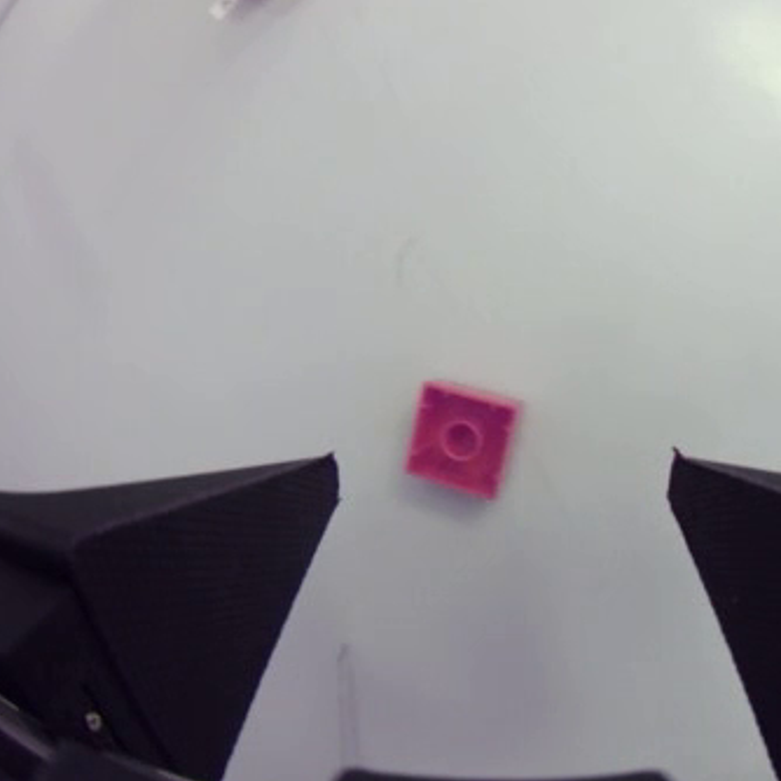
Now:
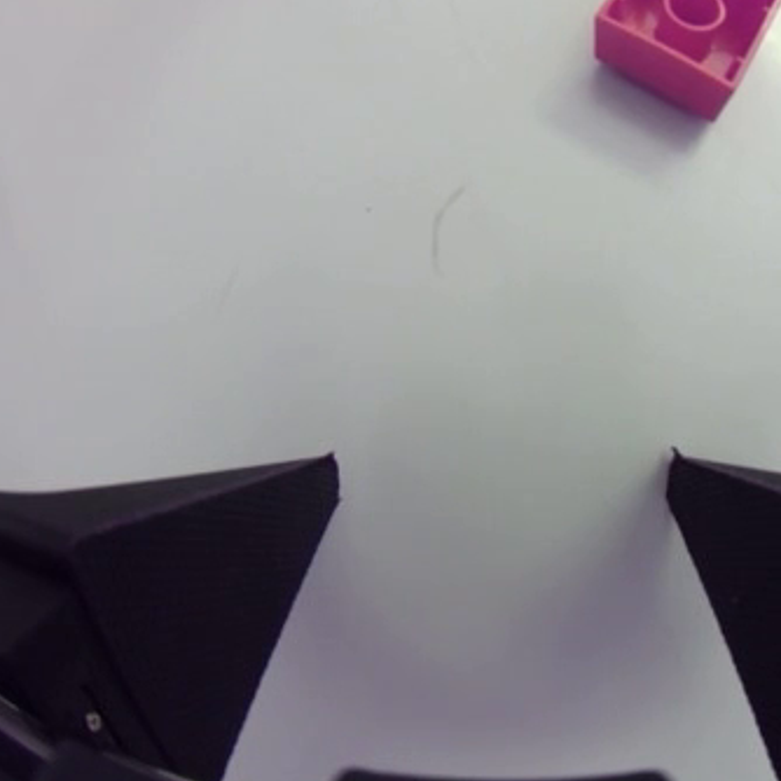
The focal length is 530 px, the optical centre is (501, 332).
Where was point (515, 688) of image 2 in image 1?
[470, 575]
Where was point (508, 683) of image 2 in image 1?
[465, 571]
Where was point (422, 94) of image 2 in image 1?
[386, 177]
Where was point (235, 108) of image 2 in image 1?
[266, 188]
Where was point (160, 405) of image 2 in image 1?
[222, 391]
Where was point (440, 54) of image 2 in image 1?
[397, 149]
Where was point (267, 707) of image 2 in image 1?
[295, 619]
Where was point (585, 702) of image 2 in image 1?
[521, 586]
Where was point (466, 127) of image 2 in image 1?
[415, 197]
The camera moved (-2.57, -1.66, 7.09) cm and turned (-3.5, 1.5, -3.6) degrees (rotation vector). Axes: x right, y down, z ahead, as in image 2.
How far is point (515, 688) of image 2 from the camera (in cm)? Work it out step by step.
In image 1: (470, 575)
Lens distortion: too large to triangulate
Depth by eye ≈ 12.0 cm
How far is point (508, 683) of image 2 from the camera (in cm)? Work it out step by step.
In image 1: (465, 571)
Lens distortion: too large to triangulate
Depth by eye ≈ 12.0 cm
